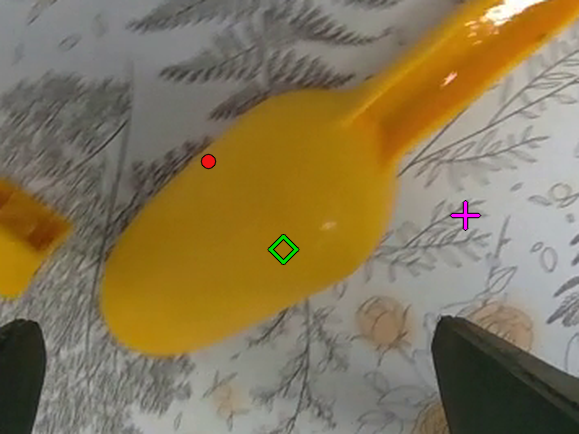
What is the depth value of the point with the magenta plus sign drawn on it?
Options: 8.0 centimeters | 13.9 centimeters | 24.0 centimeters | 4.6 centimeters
24.0 centimeters

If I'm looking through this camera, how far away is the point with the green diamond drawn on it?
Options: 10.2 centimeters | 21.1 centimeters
21.1 centimeters

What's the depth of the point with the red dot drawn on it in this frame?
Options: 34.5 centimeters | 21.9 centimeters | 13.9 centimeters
21.9 centimeters

